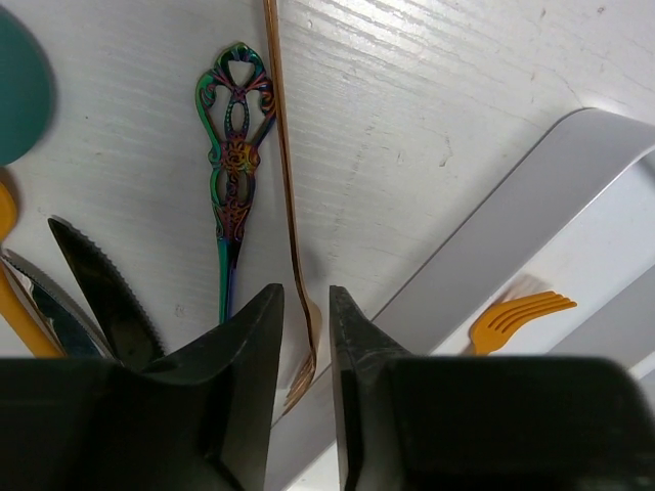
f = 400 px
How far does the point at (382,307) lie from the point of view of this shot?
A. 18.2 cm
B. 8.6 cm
A
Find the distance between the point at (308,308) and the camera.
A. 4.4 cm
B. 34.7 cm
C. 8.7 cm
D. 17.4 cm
D
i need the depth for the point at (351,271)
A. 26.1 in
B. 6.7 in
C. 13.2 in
B
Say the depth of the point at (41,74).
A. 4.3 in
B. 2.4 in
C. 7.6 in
A
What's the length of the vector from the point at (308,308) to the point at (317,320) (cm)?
0.9 cm
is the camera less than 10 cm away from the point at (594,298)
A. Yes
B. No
B
